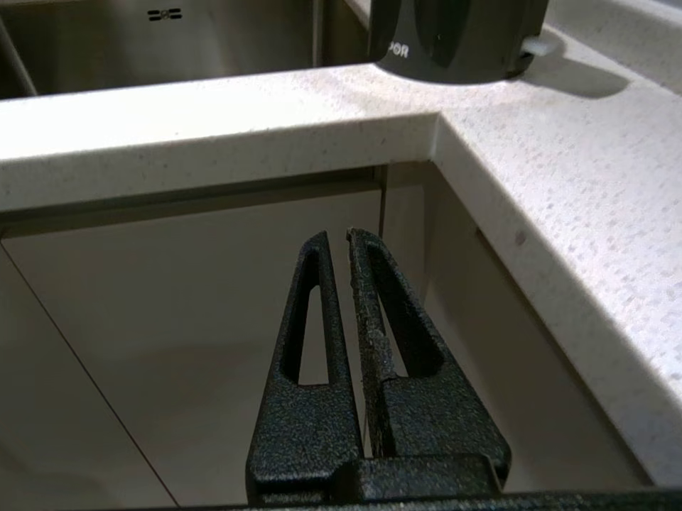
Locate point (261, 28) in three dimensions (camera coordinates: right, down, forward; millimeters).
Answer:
(-129, -365, 731)

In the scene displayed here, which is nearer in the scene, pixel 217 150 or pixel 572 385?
pixel 572 385

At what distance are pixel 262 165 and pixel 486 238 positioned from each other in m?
0.17

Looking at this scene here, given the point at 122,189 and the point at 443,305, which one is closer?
the point at 122,189

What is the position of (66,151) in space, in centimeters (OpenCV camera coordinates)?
(-18.8, -7.1, 29.9)

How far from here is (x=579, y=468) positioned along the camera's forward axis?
10.86 inches

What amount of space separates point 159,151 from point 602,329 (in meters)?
0.28

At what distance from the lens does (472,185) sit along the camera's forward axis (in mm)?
313

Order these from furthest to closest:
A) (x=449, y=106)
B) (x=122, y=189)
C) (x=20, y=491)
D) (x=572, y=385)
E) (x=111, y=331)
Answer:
(x=20, y=491) > (x=111, y=331) > (x=449, y=106) > (x=122, y=189) > (x=572, y=385)

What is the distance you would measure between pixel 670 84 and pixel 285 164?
29.8 cm

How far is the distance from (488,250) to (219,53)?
0.60 metres

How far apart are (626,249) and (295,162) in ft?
0.71

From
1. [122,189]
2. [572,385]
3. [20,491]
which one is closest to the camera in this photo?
[572,385]

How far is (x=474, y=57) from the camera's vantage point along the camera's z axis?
0.36 metres

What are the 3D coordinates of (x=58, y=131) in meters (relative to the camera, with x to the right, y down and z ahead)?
(-0.207, -0.091, 0.320)

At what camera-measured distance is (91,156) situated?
0.30m

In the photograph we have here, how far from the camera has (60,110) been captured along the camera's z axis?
34.5cm

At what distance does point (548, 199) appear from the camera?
0.27 meters

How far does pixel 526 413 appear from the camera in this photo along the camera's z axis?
0.32 metres

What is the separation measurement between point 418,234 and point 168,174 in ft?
0.77

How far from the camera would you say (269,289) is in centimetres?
44.6

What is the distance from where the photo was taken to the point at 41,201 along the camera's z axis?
0.31m

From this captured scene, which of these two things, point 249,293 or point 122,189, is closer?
point 122,189
